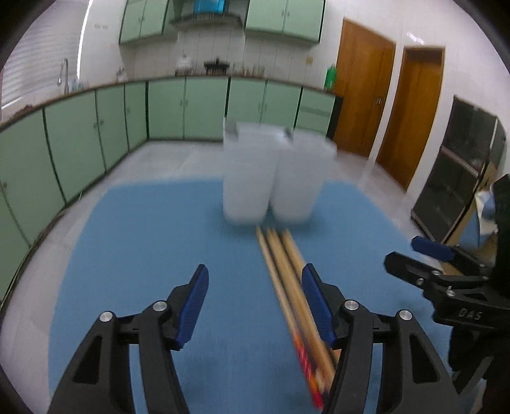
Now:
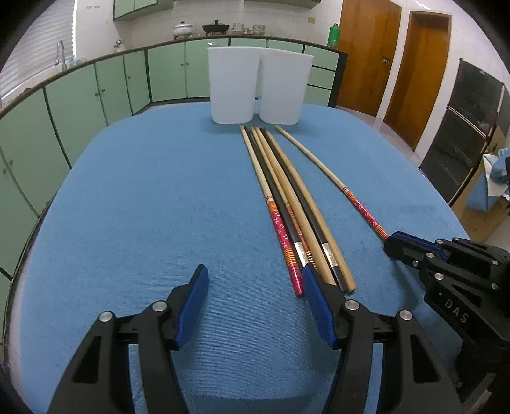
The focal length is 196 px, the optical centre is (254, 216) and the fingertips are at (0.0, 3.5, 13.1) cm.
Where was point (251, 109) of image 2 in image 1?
[265, 207]
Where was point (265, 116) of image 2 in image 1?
[279, 212]
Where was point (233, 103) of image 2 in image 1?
[248, 201]
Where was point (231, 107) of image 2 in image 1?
[246, 205]
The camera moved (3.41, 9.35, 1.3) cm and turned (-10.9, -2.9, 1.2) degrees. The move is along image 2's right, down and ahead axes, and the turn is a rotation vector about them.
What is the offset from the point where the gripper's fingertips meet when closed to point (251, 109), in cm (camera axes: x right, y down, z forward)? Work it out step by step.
Match in image 1: (265, 207)
Lens distortion: too large to triangulate
Depth by eye ≈ 26.5 cm
Right of the camera ≈ -0.6 cm
Down from the camera ≈ -16.2 cm
From the fingertips = (right, down, depth) − fingertips = (-0.6, -16.2, 26.5) − (0.0, 3.5, 13.1) = (-0.6, -19.7, 13.4) cm
Between the fingers? no
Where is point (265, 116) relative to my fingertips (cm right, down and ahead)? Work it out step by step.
Match in image 1: (279, 212)
Lens distortion: too large to triangulate
Depth by eye ≈ 28.0 cm
Right of the camera ≈ 1.8 cm
Down from the camera ≈ -15.8 cm
From the fingertips = (right, down, depth) − fingertips = (1.8, -15.8, 28.0) − (0.0, 3.5, 13.1) = (1.8, -19.3, 14.9) cm
Between the fingers? no
